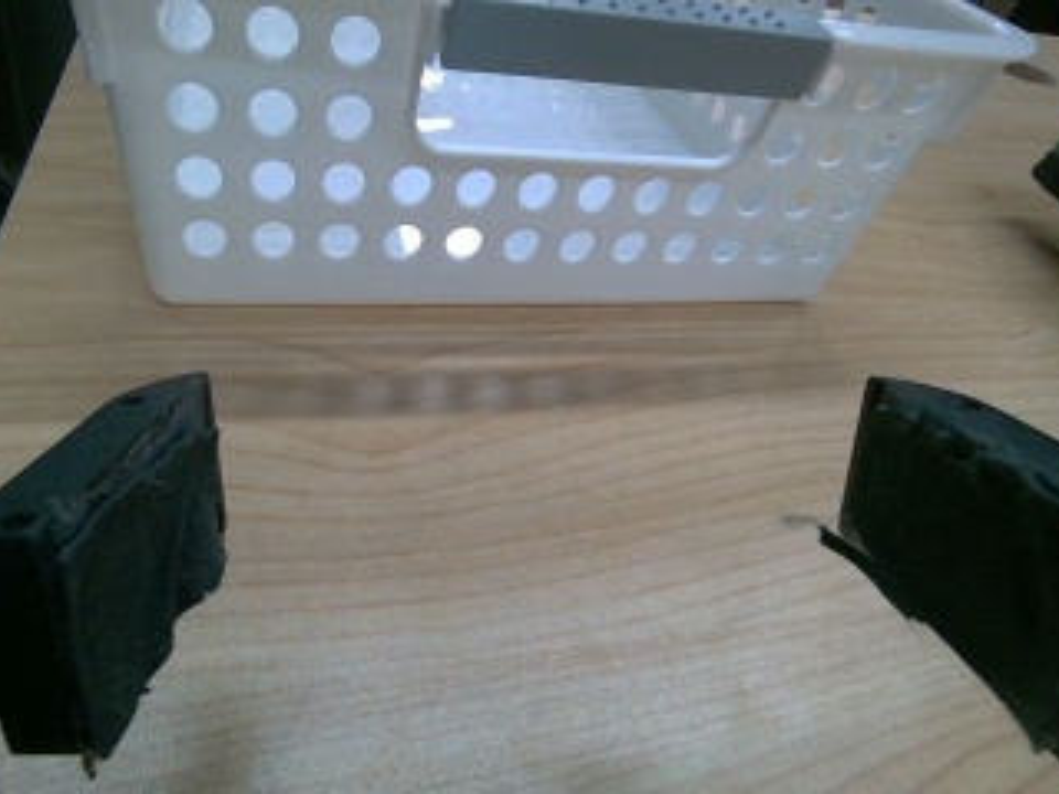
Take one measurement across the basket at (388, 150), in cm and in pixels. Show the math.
True size ≈ 18.7 cm
Edge pixels: (124, 152), (915, 152)
Size in the image = 915 − 124 = 791 px
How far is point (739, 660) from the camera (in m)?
0.134
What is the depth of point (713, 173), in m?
0.172
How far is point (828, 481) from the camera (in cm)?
16.9
